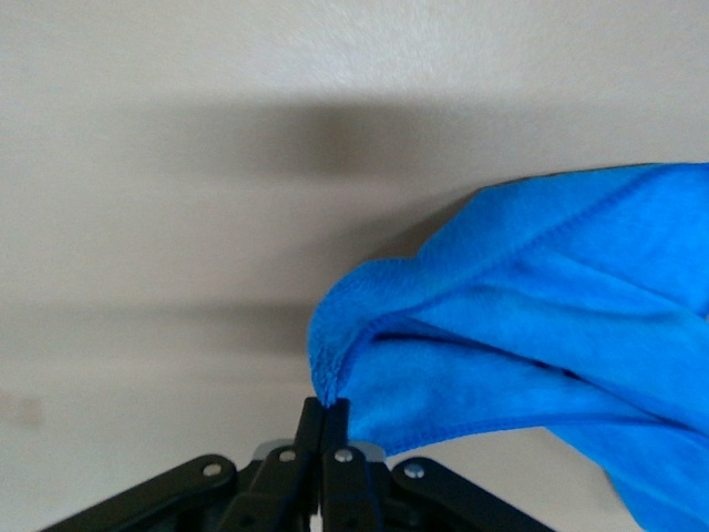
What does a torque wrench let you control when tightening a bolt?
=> The amount of torque applied
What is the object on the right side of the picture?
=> A blue cloth
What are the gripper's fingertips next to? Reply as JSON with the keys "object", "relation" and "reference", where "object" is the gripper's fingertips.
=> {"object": "gripper fingertips", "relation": "next to", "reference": "blue cloth"}
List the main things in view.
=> Blue cloth, black gripper, pale surface
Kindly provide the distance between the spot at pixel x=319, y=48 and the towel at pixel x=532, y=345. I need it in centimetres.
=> 15.7
